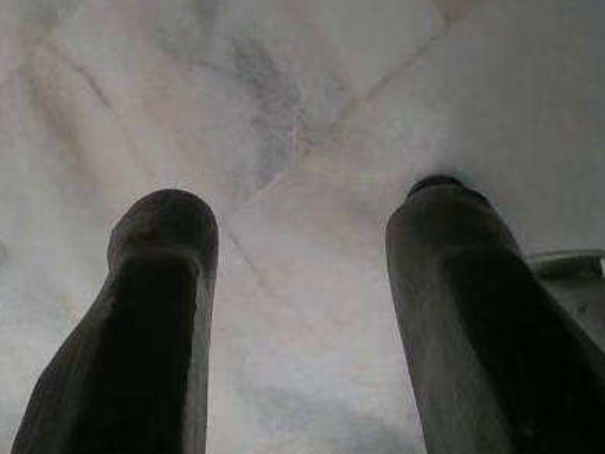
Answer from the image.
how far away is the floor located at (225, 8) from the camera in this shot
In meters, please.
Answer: 0.615 m
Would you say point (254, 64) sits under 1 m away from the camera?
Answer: yes
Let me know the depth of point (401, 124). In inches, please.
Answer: 24.0 in
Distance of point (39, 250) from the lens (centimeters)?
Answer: 65.7 cm
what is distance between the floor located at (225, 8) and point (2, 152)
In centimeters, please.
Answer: 27.9 cm
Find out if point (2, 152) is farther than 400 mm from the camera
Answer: yes
